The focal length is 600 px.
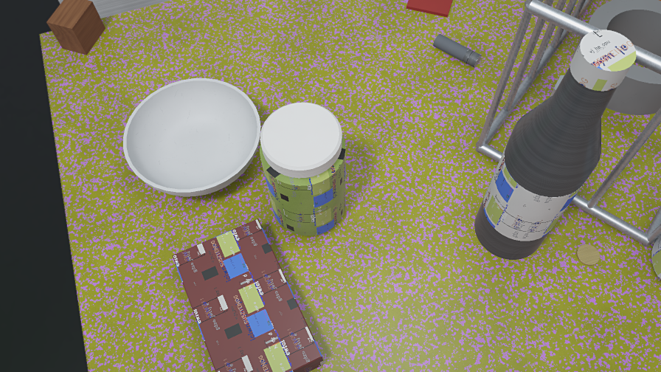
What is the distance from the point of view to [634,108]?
577mm

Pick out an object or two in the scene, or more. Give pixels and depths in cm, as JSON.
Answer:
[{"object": "coin", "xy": [588, 255], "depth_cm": 51.4}, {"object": "block", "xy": [77, 25], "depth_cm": 61.2}, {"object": "box", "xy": [246, 305], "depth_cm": 47.3}, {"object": "bowl", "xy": [192, 136], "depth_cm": 58.1}]

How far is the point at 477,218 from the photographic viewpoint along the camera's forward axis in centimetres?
51.9

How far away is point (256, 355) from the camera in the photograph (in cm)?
45.4

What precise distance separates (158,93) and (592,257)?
42.0 cm

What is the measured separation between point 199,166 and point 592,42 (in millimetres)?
362

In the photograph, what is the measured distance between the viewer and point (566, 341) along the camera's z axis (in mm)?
480

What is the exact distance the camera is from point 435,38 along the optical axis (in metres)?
0.623

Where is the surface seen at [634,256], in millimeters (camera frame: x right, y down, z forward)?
(262, 61, 514)

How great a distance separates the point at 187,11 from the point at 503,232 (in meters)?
0.424

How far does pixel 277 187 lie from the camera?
0.463 meters

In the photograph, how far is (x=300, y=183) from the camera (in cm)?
44.5

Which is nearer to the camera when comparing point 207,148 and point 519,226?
point 519,226

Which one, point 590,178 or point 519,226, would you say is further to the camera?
point 590,178

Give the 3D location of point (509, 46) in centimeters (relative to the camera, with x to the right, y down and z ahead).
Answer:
(19.0, -14.8, 63.3)

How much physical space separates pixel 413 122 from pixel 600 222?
0.194 metres

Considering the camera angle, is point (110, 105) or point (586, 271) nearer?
point (586, 271)

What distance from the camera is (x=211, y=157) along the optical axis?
56.9 centimetres
